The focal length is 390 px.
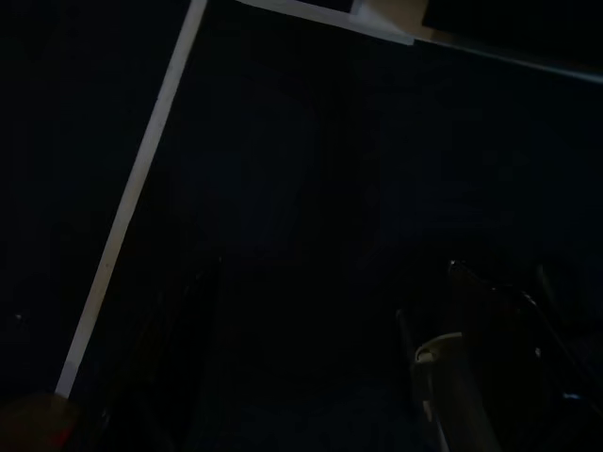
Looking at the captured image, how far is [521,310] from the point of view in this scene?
0.248 feet

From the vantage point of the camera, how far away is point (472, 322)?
9.4 centimetres

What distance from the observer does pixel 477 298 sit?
9.1 centimetres

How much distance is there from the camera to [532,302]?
0.08 meters

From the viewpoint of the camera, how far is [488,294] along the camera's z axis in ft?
0.28
